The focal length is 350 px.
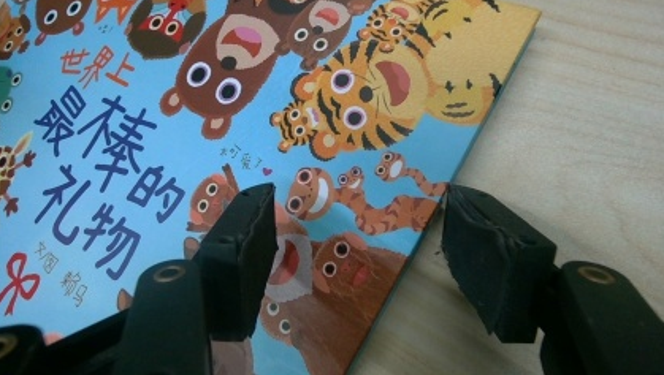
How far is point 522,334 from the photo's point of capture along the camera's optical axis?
0.225ft

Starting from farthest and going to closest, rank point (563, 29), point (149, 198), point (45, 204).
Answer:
1. point (45, 204)
2. point (149, 198)
3. point (563, 29)

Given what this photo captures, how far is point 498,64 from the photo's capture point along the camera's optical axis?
0.101 meters

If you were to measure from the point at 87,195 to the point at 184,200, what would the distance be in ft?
0.204

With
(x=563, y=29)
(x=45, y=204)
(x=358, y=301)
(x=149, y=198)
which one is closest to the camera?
(x=358, y=301)

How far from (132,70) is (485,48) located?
0.167m

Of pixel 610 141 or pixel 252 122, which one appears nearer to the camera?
pixel 610 141

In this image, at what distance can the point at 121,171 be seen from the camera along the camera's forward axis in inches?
6.41

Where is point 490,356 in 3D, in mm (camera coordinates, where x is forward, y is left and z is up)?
(105, -49, -52)

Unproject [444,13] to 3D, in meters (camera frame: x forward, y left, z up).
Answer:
(0.116, -0.038, 0.059)

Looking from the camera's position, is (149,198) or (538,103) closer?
(538,103)

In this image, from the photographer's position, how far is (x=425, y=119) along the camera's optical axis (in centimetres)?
10.6

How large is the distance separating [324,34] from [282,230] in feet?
0.265

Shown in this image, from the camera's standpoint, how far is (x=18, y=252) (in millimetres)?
170

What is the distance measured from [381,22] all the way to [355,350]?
4.41 inches

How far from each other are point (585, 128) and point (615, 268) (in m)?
0.044

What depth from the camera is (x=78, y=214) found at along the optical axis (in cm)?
16.4

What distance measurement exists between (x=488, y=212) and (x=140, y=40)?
19.0 centimetres

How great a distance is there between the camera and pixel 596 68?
11.4 centimetres

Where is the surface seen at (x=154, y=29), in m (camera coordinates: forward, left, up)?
(0.178, 0.093, 0.083)

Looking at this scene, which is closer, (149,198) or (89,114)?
(149,198)

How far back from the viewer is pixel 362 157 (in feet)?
0.369

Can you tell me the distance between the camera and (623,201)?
0.104 m
